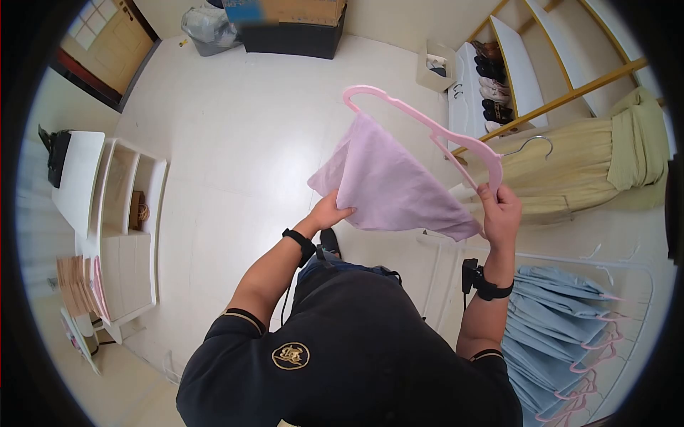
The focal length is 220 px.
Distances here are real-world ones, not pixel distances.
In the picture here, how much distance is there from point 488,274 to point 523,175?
22.93 inches

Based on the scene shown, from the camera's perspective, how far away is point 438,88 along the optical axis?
1473 mm

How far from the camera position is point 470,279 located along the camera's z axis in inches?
13.90

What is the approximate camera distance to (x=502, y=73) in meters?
1.063

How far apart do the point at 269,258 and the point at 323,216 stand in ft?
0.545

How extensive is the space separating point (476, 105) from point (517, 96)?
435 mm

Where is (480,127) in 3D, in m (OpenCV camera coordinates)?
(0.805, -0.508, 1.110)

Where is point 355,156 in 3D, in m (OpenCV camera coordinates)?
(0.009, -0.094, 0.382)

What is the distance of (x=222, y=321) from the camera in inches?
9.62

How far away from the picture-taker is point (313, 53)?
4.592 ft

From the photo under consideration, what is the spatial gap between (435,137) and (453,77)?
1630 millimetres

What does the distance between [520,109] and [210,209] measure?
6.319 feet

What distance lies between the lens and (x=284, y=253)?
0.426m

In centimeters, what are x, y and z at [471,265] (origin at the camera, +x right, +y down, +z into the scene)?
(22.5, 10.4, 35.2)

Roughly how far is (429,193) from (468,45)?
5.399ft

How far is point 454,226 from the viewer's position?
41.3 centimetres

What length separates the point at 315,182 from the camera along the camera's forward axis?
70.2 centimetres

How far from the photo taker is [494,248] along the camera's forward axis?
296mm
